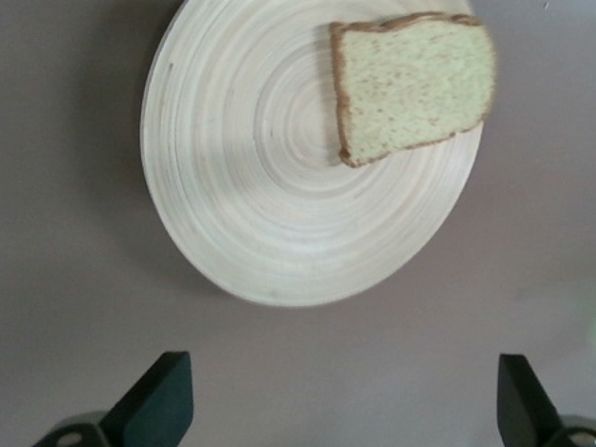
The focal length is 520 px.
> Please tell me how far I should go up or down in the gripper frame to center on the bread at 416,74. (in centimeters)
13.2 centimetres up
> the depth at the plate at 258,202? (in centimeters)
about 40.5 centimetres
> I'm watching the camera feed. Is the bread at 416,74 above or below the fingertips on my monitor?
above
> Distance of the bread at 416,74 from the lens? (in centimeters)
about 42.5 centimetres
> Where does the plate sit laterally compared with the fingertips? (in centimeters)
8.3 centimetres left
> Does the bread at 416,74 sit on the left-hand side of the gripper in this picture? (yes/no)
no
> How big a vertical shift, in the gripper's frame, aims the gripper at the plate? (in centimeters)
3.0 centimetres up
